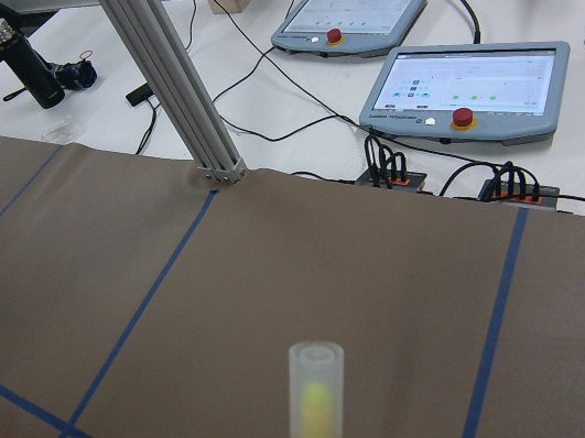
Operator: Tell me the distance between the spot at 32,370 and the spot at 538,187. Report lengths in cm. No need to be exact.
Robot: About 67 centimetres, straight-line.
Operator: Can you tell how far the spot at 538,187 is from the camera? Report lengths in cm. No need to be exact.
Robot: About 65 centimetres.
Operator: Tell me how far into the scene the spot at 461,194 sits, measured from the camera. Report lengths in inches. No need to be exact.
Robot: The camera is 28 inches from the spot at 461,194.
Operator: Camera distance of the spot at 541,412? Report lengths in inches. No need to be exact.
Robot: Roughly 18 inches from the viewpoint.
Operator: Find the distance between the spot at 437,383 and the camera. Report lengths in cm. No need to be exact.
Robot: Maybe 48 centimetres.
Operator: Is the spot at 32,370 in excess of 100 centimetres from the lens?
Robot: nope
